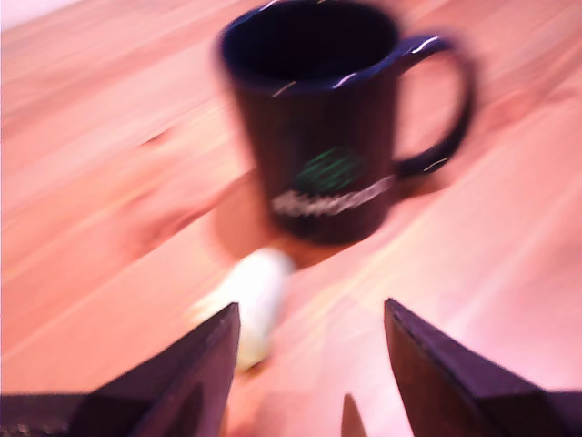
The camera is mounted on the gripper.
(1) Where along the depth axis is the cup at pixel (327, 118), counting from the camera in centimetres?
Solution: Somewhere near 15.9 centimeters.
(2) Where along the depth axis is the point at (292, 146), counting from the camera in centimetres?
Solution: Somewhere near 17.2 centimeters.
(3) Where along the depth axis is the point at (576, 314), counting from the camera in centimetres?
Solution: Somewhere near 17.9 centimeters.
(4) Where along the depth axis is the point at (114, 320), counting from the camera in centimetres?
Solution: Somewhere near 20.6 centimeters.
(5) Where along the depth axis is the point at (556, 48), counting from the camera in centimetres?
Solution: Somewhere near 31.8 centimeters.
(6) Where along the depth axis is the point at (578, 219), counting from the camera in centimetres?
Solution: Somewhere near 21.2 centimeters.
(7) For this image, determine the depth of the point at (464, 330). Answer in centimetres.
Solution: Roughly 18.1 centimeters from the viewpoint.
